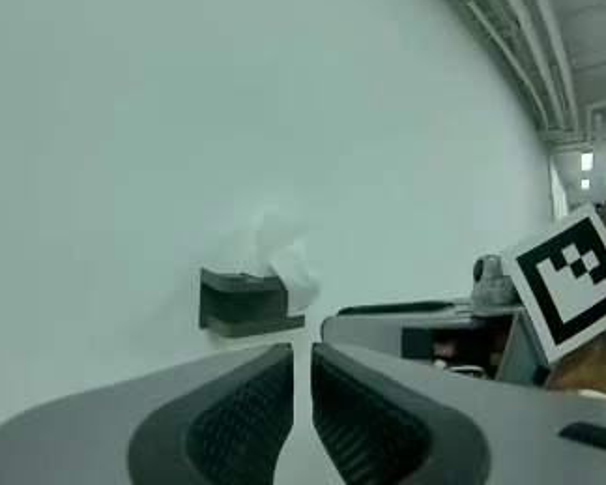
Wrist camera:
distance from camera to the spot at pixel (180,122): 400 mm
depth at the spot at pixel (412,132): 822 mm
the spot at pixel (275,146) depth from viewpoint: 515 mm
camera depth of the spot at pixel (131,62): 341 mm
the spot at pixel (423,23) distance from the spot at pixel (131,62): 1182 mm
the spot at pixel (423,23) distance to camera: 934 mm
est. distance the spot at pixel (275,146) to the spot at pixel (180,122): 184 mm
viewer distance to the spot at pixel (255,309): 435 mm
